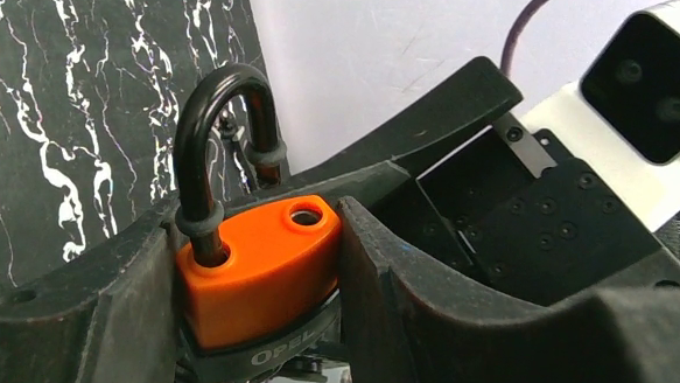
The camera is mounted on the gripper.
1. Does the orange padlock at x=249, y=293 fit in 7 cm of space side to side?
Yes
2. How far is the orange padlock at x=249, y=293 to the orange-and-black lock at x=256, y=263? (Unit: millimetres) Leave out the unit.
7
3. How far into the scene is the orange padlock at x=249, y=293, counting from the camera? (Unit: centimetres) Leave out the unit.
11
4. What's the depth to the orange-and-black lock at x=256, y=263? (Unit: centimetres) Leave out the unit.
11
